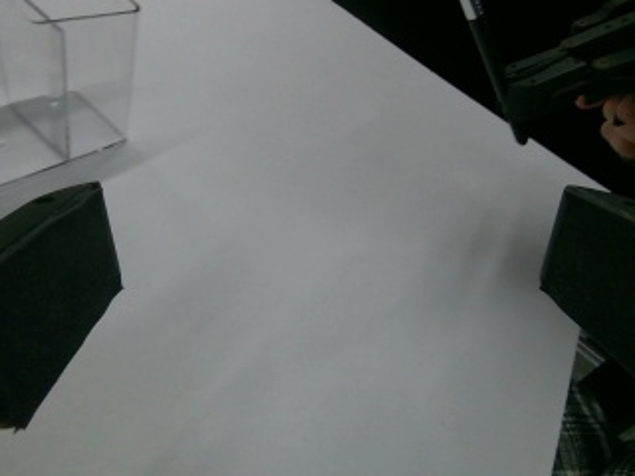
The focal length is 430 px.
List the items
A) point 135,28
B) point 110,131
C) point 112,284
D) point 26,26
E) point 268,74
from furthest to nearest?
point 268,74 > point 110,131 > point 135,28 > point 26,26 > point 112,284

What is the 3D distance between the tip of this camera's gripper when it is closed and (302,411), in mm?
129

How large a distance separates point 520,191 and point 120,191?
14.28 inches

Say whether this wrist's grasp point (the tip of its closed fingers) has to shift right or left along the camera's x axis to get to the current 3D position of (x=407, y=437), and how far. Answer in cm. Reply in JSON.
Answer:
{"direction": "right", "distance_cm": 4.3}

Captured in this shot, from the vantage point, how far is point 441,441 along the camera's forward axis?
0.726 ft

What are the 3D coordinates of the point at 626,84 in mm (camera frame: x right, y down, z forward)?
(158, -79, 224)

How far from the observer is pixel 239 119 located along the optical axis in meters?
0.330

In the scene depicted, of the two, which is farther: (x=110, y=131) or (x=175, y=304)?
(x=110, y=131)

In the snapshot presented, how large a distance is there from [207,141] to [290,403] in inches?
7.33

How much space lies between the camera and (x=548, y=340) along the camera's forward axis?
0.993 ft

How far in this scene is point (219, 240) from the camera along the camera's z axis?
0.819ft

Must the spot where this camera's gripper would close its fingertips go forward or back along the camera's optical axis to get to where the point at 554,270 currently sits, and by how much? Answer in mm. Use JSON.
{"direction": "back", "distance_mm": 19}

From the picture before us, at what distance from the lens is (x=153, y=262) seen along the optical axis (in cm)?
22.4

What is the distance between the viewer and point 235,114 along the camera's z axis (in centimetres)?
33.3

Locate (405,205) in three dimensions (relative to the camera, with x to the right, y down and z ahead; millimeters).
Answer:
(69, -26, 340)

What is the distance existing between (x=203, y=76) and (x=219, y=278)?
19.7cm

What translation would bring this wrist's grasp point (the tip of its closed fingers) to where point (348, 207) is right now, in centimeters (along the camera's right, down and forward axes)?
(2.0, -1.8, 20.5)

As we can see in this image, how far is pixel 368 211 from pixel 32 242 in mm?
266

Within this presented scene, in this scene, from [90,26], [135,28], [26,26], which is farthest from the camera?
[135,28]

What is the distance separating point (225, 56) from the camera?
380mm

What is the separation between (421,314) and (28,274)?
23.9 centimetres

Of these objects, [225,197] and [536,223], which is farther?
[536,223]

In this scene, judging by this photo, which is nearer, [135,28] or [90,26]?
[90,26]

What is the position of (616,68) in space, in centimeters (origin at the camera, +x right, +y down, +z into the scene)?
(15.2, -8.7, 22.3)

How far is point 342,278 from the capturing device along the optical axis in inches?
10.50

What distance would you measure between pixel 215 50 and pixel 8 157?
0.223m

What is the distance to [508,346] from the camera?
0.284 meters
